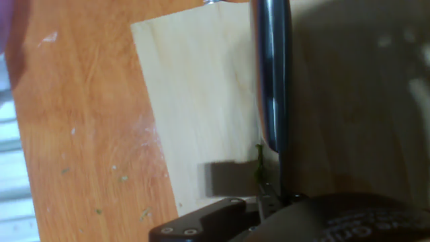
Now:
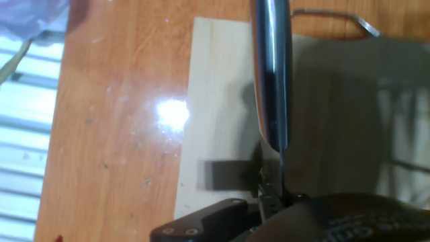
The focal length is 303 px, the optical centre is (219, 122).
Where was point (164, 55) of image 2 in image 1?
[116, 75]
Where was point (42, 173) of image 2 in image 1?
[37, 240]
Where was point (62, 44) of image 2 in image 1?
[12, 102]
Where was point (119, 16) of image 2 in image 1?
[57, 52]
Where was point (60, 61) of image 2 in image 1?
[15, 120]
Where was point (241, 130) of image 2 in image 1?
[222, 125]
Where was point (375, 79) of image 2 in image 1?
[348, 19]
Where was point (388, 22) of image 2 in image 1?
out of view
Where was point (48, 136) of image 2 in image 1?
[30, 199]
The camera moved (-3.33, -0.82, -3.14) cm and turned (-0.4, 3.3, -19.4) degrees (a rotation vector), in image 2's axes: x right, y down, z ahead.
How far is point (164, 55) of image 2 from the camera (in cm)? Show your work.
Same point in image 1: (116, 75)
Lens distortion: small
Without the rotation = (116, 75) rotated by (0.4, -3.3, 19.4) degrees = (119, 37)
Parallax in x = 119 - 164 = -45 px
Pixels from centre = 119 - 219 = -100 px
Depth = (focal length × move right - pixels from centre × move ahead) / parallax = (303 × (-3.33) - (-100) × (-3.14)) / (-45) = (-1008.99 - 314) / (-45) = -1322.99 / (-45) = 29.4 cm
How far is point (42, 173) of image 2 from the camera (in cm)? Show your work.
Same point in image 1: (37, 240)
Lens distortion: small
Without the rotation = (37, 240) rotated by (0.4, -3.3, 19.4) degrees = (-17, 170)
Parallax in x = -17 - 42 = -59 px
Pixels from centre = -17 - 219 = -236 px
Depth = (focal length × move right - pixels from centre × move ahead) / parallax = (303 × (-3.33) - (-236) × (-3.14)) / (-59) = (-1008.99 - 741.04) / (-59) = -1750.03 / (-59) = 29.7 cm
